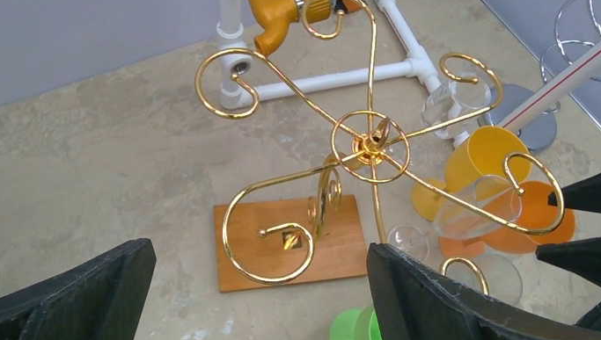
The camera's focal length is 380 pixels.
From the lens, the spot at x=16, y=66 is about 51.4 centimetres away.
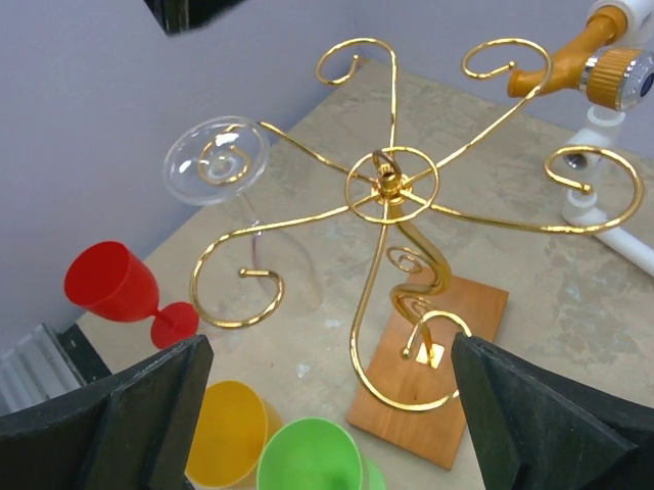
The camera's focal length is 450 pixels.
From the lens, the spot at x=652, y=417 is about 7.7 centimetres away.
